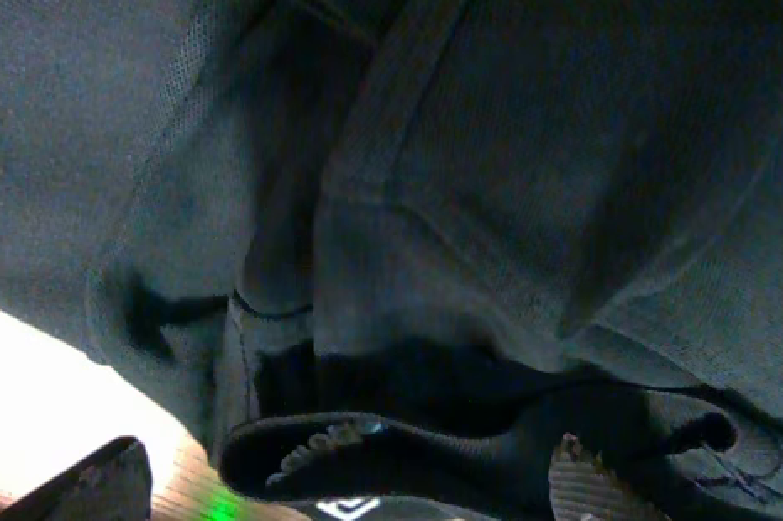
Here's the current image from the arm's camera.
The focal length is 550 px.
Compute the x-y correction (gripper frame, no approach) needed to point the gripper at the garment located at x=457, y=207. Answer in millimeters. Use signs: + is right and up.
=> [+22, +35]
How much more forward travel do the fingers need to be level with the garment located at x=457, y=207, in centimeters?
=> 3.3
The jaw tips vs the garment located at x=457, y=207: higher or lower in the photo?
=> lower
